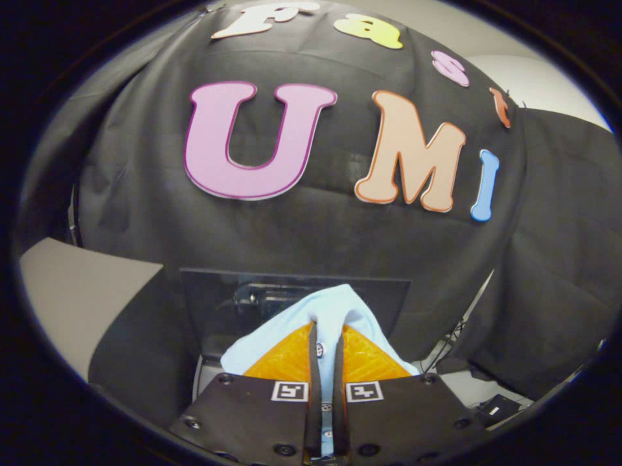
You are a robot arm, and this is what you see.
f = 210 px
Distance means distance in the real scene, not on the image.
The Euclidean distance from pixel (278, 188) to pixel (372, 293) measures 0.284 m.
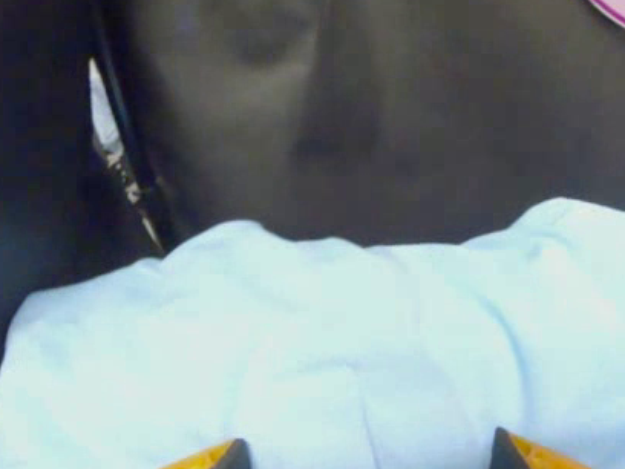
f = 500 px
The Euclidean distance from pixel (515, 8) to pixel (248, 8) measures 0.194 m.
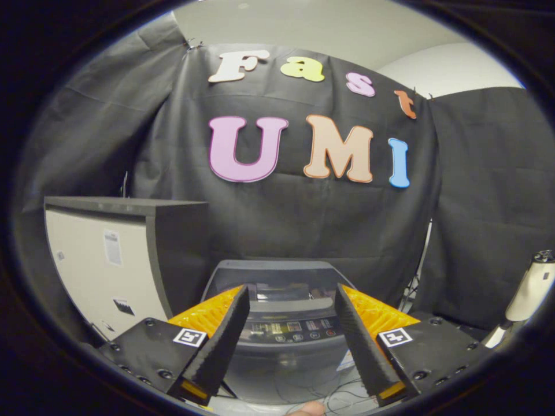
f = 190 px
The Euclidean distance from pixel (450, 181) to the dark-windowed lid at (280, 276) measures 1.020 m.
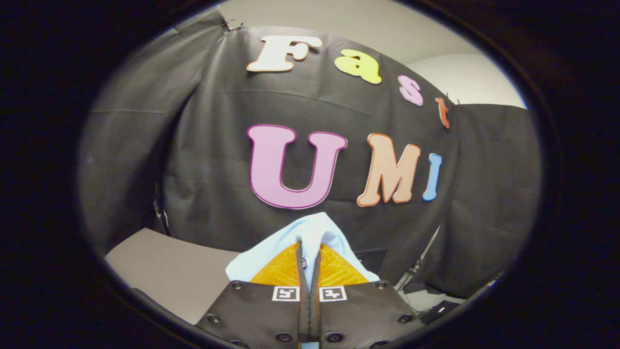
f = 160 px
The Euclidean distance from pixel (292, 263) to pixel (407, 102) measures 0.836 m.
